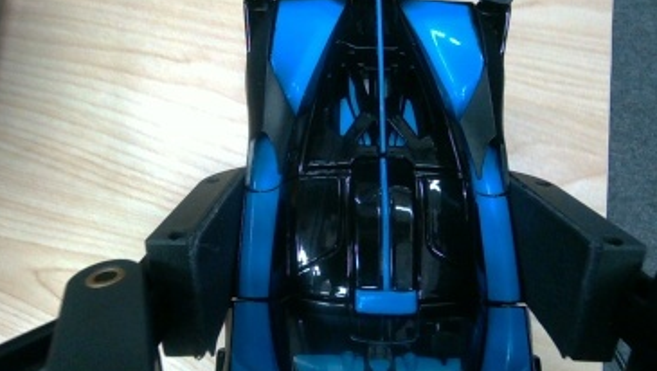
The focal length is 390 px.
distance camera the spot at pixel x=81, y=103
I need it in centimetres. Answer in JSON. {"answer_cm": 21.3}
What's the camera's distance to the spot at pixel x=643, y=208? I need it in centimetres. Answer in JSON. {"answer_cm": 79.4}
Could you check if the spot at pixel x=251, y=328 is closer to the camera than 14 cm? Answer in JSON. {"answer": true}
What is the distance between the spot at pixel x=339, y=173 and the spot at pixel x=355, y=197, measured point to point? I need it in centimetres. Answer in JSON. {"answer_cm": 0.6}
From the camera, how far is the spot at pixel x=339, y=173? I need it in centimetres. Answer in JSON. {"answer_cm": 8.4}
